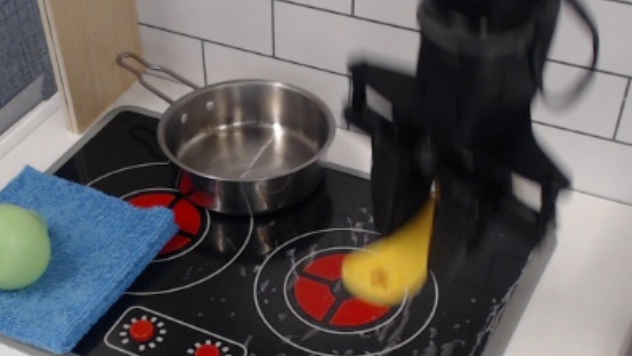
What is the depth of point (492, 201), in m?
0.37
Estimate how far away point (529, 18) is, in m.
0.34
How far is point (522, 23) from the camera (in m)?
0.33
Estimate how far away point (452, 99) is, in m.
0.35
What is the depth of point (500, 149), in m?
0.36
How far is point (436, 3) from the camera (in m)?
0.33
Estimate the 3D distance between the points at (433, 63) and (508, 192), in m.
0.06
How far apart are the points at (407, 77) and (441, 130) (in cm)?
3.8
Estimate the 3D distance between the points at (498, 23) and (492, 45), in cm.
0.7
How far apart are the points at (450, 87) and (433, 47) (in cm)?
1.5
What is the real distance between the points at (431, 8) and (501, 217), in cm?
8.4
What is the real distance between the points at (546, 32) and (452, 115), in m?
0.04
